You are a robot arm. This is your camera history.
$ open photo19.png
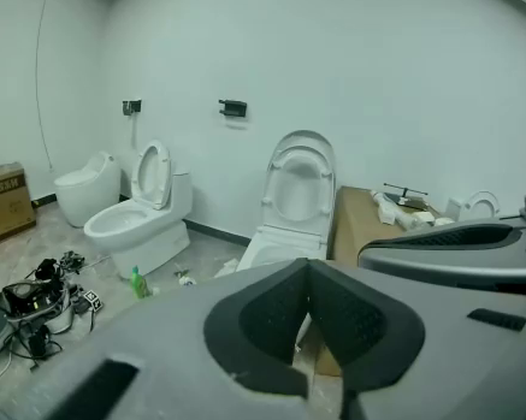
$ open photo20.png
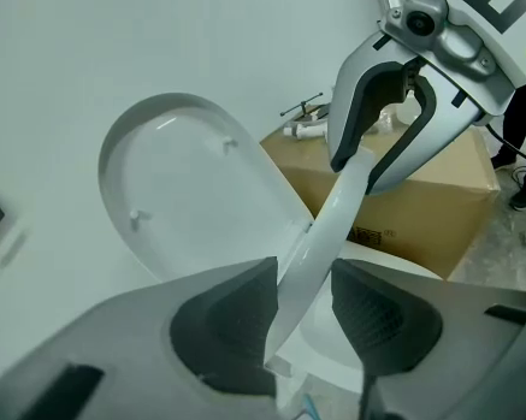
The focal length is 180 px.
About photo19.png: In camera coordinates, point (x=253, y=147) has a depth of 124 centimetres.
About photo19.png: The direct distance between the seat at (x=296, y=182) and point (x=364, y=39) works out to 100 centimetres.
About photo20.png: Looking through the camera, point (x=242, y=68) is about 60 centimetres away.
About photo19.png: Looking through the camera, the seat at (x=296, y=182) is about 94 centimetres away.
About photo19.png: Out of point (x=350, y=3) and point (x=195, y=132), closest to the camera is point (x=350, y=3).
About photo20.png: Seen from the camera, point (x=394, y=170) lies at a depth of 10 centimetres.
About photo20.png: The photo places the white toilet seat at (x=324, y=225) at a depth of 11 centimetres.
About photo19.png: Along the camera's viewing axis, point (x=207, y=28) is 99 centimetres out.
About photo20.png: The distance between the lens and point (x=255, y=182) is 49 centimetres.
